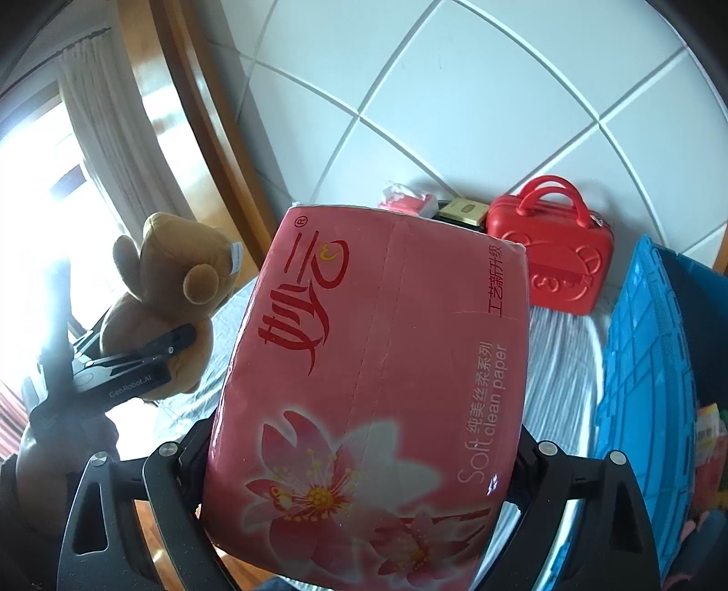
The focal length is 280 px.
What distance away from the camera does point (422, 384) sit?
7.5 centimetres

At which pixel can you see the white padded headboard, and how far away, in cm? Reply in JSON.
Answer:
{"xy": [455, 91], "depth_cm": 45.6}

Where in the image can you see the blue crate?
(637, 364)

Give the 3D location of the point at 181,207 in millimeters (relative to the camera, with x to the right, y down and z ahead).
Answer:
(-1130, -659, 1440)

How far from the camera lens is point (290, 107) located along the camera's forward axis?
2.180 ft

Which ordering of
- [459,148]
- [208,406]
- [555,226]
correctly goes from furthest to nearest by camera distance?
[208,406] > [459,148] > [555,226]

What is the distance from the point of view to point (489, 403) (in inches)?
2.83

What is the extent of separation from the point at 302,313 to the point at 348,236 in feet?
0.10

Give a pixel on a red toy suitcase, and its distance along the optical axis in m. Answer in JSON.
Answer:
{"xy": [546, 264], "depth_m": 0.480}

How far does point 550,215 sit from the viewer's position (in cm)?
44.3

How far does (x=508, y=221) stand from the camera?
481 millimetres

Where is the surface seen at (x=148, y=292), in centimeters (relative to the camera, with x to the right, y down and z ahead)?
(-15.9, -1.4, 16.8)

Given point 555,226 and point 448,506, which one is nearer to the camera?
point 448,506

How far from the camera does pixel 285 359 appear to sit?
0.08 metres

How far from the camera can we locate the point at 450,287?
84mm

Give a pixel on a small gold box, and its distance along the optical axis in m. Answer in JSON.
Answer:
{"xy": [464, 212], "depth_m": 0.592}

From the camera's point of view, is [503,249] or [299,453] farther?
[503,249]

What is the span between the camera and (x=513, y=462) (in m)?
0.07

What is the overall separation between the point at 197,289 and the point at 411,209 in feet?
1.68

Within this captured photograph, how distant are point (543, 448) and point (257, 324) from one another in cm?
10.2

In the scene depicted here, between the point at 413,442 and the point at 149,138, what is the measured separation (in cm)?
190.6
